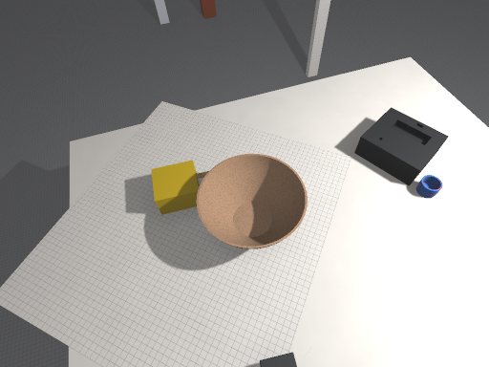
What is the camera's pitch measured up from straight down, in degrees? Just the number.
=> 35
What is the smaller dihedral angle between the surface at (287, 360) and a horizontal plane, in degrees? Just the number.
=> 0
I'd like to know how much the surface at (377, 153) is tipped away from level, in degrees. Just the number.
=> 89
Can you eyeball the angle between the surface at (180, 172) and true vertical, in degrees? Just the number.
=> 90
